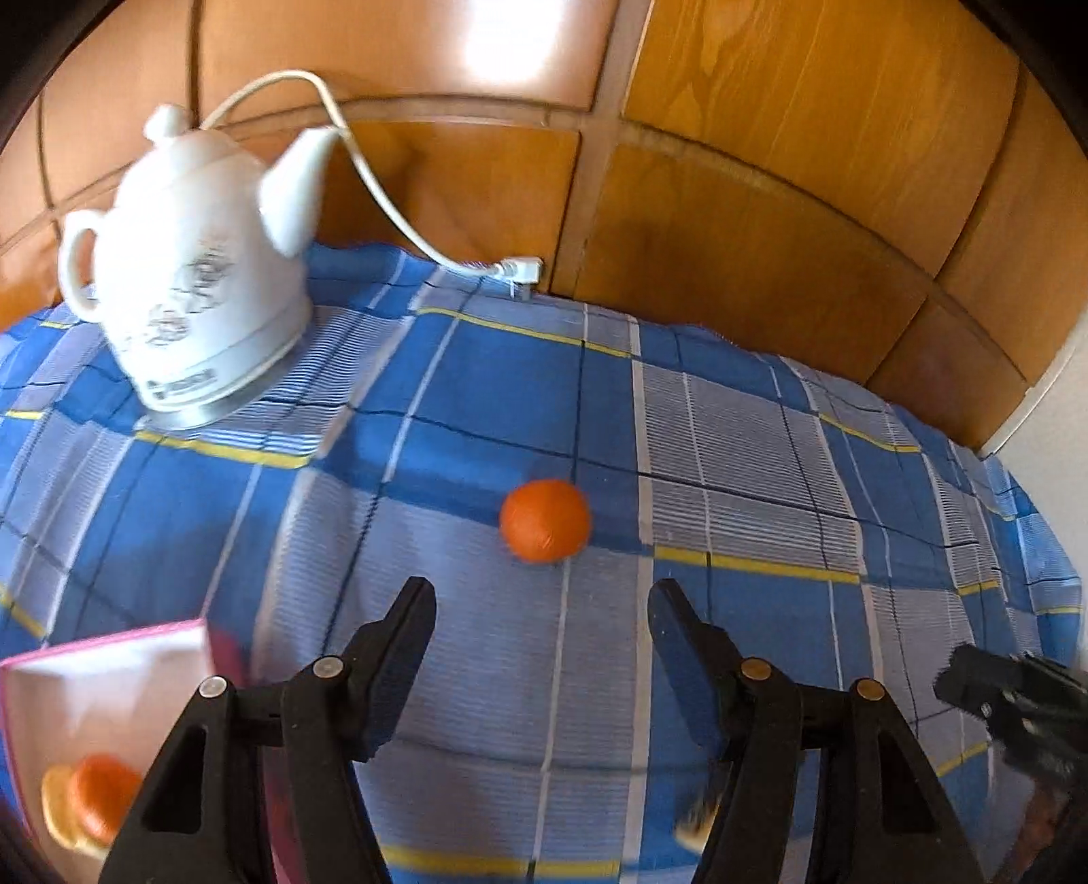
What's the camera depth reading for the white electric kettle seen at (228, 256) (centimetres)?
14.9 cm
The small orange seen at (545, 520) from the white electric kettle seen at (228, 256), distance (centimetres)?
21.1 cm
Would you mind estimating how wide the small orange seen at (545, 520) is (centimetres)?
3.8 cm
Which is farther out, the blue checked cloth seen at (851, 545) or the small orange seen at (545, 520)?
the blue checked cloth
